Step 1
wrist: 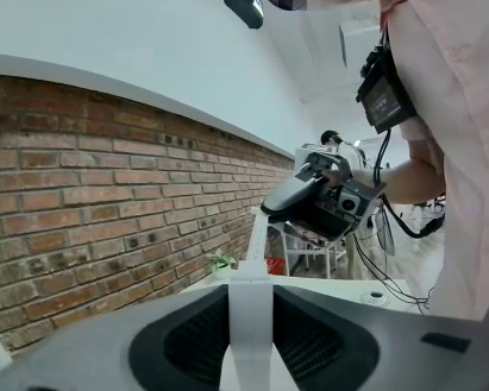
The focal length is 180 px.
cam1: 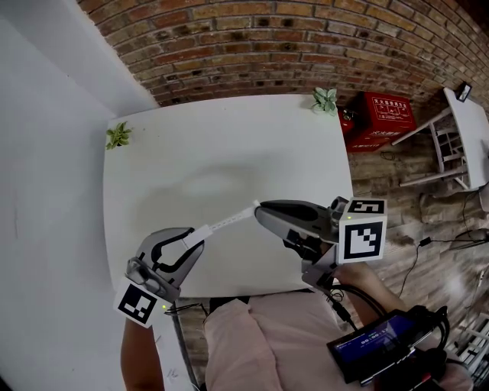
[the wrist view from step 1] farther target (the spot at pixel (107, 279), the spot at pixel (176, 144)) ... spot at pixel (176, 144)
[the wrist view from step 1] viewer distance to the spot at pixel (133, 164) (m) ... 0.603
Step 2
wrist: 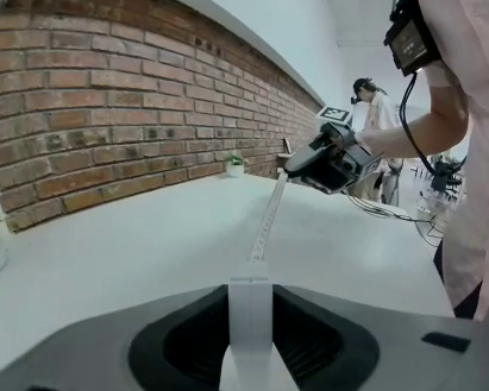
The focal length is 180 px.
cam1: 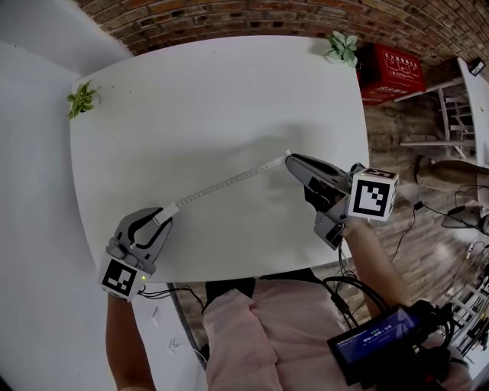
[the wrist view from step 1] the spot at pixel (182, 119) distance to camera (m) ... 0.836
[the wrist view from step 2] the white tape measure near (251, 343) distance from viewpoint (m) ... 0.088
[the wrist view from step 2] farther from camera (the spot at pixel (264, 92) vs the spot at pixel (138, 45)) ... spot at pixel (264, 92)
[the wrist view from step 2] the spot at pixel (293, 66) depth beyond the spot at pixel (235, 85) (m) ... 0.235
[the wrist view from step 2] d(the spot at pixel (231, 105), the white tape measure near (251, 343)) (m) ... 0.999
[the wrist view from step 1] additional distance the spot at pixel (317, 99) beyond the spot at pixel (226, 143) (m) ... 2.217
